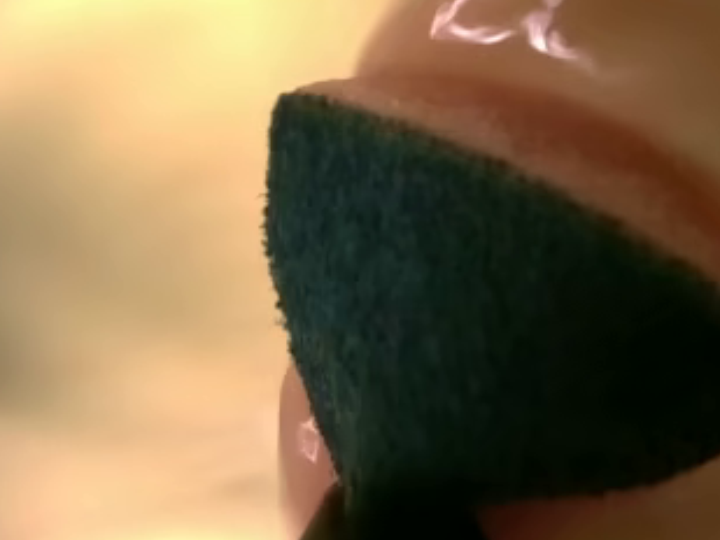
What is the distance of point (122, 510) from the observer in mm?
130

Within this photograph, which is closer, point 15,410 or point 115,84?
point 115,84

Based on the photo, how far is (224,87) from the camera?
0.105m

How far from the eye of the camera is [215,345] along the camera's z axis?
118 mm

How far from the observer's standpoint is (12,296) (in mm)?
126

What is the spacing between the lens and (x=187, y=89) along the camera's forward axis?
0.106 metres

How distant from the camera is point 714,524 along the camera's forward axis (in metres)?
0.106

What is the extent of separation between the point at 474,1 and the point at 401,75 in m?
0.013

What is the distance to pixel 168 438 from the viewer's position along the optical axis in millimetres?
125

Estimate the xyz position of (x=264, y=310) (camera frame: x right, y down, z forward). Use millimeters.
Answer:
(-14, 6, 112)

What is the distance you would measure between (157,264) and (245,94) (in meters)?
0.030

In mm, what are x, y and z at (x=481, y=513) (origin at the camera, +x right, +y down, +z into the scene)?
(14, 29, 89)

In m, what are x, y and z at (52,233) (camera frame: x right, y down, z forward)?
(-0.048, -0.006, 0.120)

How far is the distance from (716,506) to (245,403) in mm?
71

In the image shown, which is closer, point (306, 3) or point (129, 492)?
point (306, 3)

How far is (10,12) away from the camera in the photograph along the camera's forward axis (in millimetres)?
106

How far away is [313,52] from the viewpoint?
0.330ft

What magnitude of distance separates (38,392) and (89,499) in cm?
2.0

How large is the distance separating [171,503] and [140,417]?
1.5 cm

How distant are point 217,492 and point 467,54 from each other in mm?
78
